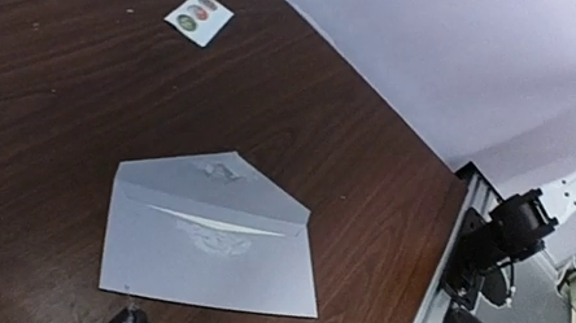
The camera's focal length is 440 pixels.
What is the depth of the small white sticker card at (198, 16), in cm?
65.5
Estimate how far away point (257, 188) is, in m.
0.482
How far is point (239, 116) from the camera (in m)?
0.540
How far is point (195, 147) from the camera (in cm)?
47.2
